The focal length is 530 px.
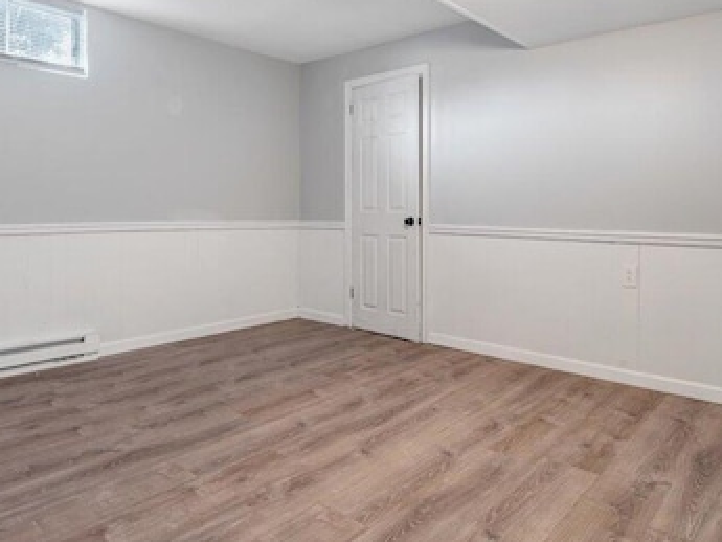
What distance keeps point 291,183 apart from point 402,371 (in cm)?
239

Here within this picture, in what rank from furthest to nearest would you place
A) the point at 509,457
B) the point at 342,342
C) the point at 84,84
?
1. the point at 342,342
2. the point at 84,84
3. the point at 509,457

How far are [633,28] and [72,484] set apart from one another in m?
3.80

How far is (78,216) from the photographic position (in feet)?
12.2

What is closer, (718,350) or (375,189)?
(718,350)

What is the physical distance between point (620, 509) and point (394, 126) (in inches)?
127

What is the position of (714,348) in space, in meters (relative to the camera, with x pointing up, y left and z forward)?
(-0.42, -2.00, 3.10)

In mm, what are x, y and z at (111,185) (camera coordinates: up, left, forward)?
(657, 1857, 3871)

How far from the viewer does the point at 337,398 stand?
3.10 m

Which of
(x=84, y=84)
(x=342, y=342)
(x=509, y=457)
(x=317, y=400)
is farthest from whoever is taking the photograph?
(x=342, y=342)

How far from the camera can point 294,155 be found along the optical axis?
16.9ft

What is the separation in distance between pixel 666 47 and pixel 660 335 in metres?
1.73

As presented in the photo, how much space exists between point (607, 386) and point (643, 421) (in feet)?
1.84

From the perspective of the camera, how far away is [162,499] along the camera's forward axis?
6.79 feet

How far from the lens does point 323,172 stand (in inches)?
198

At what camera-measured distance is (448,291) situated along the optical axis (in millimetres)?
4193

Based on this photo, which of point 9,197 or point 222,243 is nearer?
point 9,197

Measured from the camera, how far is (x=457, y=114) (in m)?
4.00

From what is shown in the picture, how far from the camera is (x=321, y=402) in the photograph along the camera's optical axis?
9.96 ft

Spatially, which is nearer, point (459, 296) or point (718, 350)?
point (718, 350)

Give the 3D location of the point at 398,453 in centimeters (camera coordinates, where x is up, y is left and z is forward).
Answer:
(-78, -16, 244)

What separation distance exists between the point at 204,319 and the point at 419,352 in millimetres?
1842

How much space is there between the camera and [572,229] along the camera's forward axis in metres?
3.56
